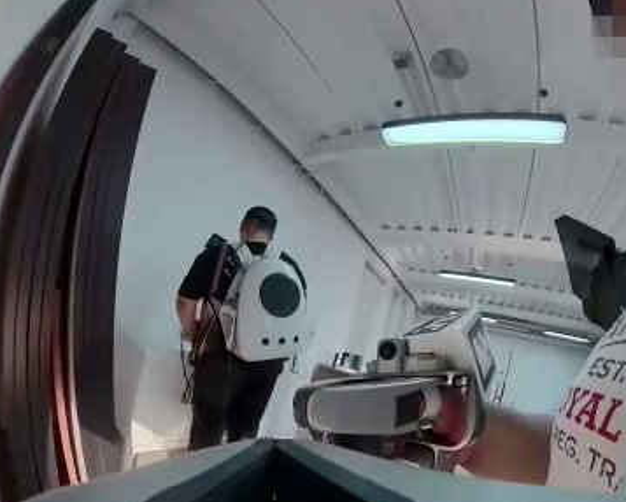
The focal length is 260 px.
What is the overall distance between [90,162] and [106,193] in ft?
0.340

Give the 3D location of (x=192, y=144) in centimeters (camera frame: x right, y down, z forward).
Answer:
(-86.1, -82.5, 184.3)

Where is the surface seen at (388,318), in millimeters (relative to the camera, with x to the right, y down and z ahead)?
(1373, 1164, 4636)

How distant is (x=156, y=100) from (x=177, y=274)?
125.3cm

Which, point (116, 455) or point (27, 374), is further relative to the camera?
point (116, 455)

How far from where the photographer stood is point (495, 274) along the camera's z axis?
4.000 metres

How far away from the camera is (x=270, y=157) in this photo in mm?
2524

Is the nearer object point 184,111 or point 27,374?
point 27,374

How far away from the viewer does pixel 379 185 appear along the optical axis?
10.287 feet

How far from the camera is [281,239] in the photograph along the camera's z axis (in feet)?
8.556

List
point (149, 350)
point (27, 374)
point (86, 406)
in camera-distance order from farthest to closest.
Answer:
point (149, 350) → point (86, 406) → point (27, 374)

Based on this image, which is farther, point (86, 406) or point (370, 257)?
point (370, 257)

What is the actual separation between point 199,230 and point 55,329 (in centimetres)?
140.9

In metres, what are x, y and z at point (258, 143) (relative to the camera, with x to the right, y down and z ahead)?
(-0.468, -1.001, 2.397)

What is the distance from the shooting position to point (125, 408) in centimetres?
99.6

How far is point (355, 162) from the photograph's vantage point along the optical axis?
2.875 metres

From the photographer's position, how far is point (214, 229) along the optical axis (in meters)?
1.985

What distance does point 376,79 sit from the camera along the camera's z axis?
6.061 feet

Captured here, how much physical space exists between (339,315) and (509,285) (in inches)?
106.53

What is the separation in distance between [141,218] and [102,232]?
1.038m

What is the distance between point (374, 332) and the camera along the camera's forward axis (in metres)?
4.487

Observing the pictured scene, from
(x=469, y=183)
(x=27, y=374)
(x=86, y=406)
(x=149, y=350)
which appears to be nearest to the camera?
(x=27, y=374)

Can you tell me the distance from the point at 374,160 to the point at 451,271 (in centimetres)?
255.0
